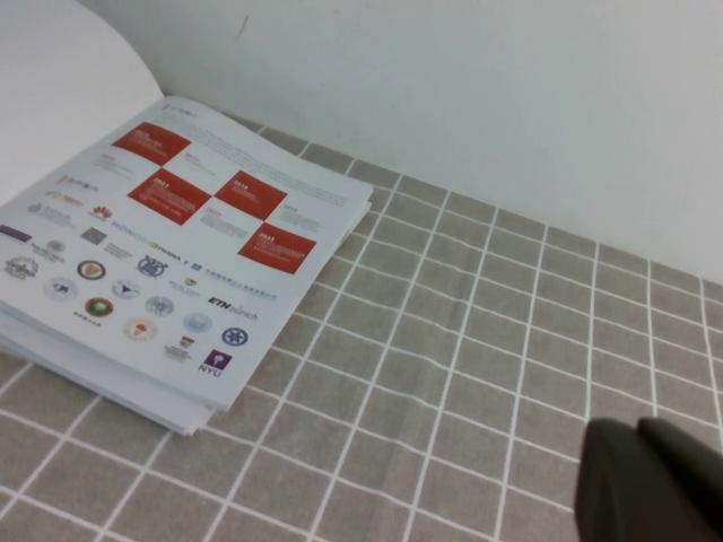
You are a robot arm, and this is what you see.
Q1. Measured from the camera, is the spot at pixel (542, 188) farther than the book near (171, 260)?
a: Yes b: No
A1. a

Q2. Which one is more distant from the lens: the white page near (67, 79) or the spot at pixel (586, 508)?
a: the white page near (67, 79) b: the spot at pixel (586, 508)
A2. a

Q3. Given 1.1 m, is the spot at pixel (512, 356) nearer the camera than that?
a: No b: Yes
A3. b

Q4. I'd like the distance from the camera to the spot at pixel (685, 216).
a: 0.12 m b: 0.59 m c: 0.27 m
A4. b

Q5. I need to know which is nearer the camera, the spot at pixel (384, 172) or the spot at pixel (97, 239).
a: the spot at pixel (384, 172) b: the spot at pixel (97, 239)
A5. b

Q6. Checking: how far is the book near (171, 260) from the white page near (67, 79)?
a: 0.31 m b: 0.18 m
A6. b

Q7. Not the pixel distance, the real one: how far is the spot at pixel (586, 508) from the spot at pixel (97, 239)?
a: 1.89 m b: 0.88 m c: 0.41 m d: 0.19 m
A7. c

